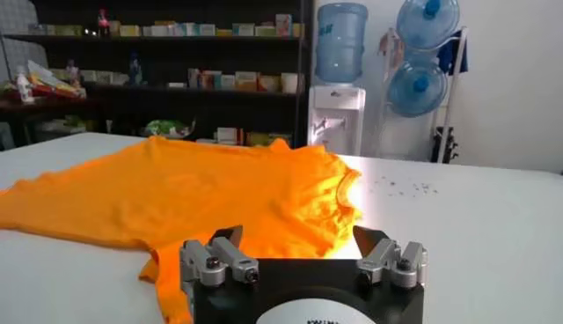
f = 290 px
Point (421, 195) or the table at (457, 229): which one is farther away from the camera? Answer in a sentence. Between point (421, 195) and the table at (457, 229), the more distant from the lens is point (421, 195).
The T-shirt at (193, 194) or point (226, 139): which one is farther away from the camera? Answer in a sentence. Between the T-shirt at (193, 194) and point (226, 139), the more distant from the lens is point (226, 139).
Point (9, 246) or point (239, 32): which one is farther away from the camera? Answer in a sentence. Between point (9, 246) and point (239, 32), the more distant from the lens is point (239, 32).
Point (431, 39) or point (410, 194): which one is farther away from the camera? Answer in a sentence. Between point (431, 39) and point (410, 194), the more distant from the lens is point (431, 39).
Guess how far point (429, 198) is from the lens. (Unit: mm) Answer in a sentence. Point (429, 198) is at a depth of 477 millimetres.
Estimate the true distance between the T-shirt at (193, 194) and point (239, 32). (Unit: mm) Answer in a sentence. Point (239, 32) lies at a distance from the T-shirt at (193, 194) of about 1544 millimetres.
